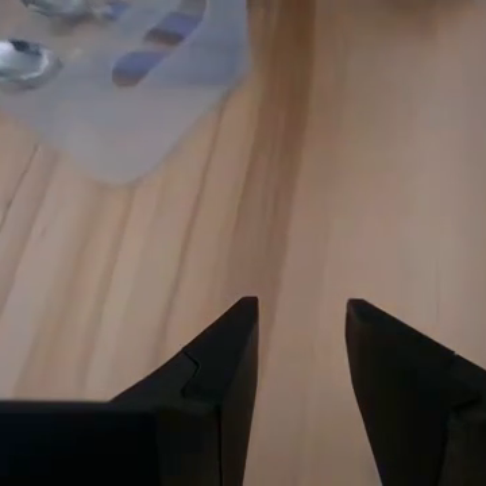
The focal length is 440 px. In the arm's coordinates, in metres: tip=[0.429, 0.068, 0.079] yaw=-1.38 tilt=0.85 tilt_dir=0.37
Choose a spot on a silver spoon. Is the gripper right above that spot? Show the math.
Silver spoon: pixel (12, 61)
Going straight down, the gripper lands at: (333, 381)
Offset right in the image ≈ -0.189 m
Offset up in the image ≈ 0.199 m
Image right, in the arm's axes = (cos(yaw), sin(yaw)) = (cos(-1.38), sin(-1.38)) = (0.190, -0.982)
Image up, in the arm's axes = (-sin(yaw), cos(yaw)) = (0.982, 0.190)
Move = offset right × image right + offset up × image up = -0.189 × (0.190, -0.982) + 0.199 × (0.982, 0.190) = (0.160, 0.223) m
New position = tip + move = (0.429, 0.068) + (0.160, 0.223) = (0.589, 0.291) m
Length of the move = √(0.160² + 0.223²) = 0.274 m
Lined up (within 0.02 m)? 0.274 ≥ 0.02, so no
